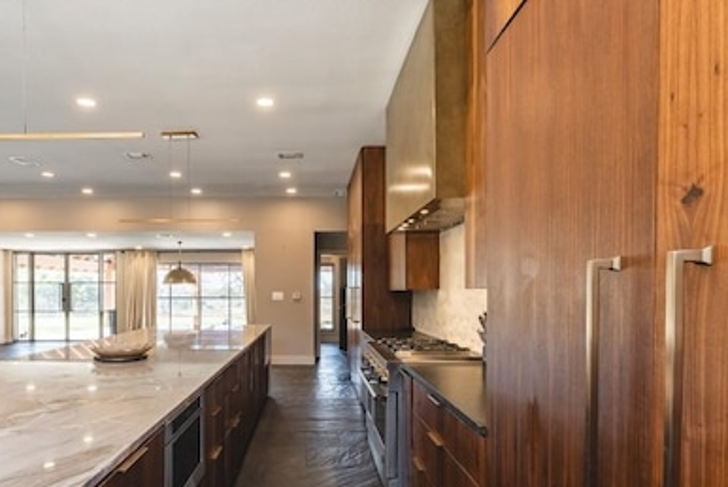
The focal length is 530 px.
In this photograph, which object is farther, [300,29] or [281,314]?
[281,314]

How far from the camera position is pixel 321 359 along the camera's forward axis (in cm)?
965

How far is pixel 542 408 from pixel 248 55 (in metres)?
3.11

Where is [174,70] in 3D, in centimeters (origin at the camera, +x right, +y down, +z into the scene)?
(-136, -121, 381)

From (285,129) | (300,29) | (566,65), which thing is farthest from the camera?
(285,129)

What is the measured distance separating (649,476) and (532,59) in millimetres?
931

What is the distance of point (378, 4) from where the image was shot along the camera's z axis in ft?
10.2

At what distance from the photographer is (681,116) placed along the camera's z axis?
2.89 feet

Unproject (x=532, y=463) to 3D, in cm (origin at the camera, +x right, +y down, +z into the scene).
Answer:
(40, 52, 127)

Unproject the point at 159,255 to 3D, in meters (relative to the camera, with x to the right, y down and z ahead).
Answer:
(-5.01, 0.31, 12.59)

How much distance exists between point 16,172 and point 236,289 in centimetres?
684

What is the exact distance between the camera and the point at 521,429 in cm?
134

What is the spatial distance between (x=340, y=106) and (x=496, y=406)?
3611 millimetres

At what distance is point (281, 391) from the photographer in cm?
647

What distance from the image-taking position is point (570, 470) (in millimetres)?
1106

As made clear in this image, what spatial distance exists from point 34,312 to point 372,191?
1059cm

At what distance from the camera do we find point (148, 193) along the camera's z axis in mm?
8515

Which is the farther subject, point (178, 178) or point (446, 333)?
point (178, 178)

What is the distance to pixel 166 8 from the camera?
9.83ft

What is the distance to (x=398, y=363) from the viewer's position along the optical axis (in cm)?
307

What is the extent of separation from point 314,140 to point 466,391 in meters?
3.96

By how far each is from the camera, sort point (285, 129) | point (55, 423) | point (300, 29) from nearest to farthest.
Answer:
1. point (55, 423)
2. point (300, 29)
3. point (285, 129)

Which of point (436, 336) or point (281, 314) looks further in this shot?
point (281, 314)
